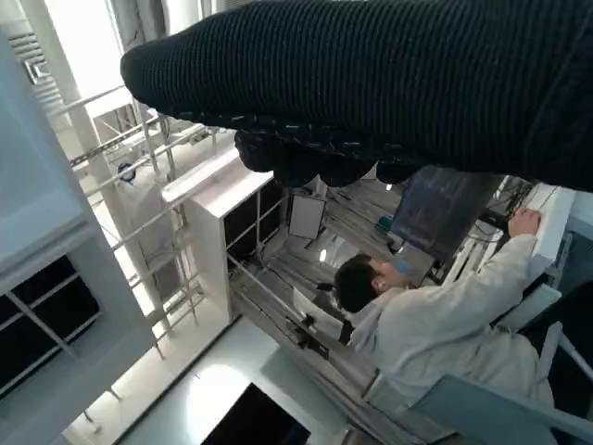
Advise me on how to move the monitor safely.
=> Unplug its cables, then lift it by the frame with both hands.
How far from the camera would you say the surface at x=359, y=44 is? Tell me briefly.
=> About 0.066 meters from the camera.
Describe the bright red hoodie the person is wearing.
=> The top the person is wearing is not red but a pale, off-white colour.
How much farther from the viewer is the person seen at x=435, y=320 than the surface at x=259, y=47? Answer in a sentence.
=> The person seen at x=435, y=320 is 0.942 meters farther back.
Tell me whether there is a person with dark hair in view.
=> Yes, there is.
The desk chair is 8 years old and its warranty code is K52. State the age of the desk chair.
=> The desk chair is 8 years old.
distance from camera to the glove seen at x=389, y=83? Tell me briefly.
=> About 0.065 meters.
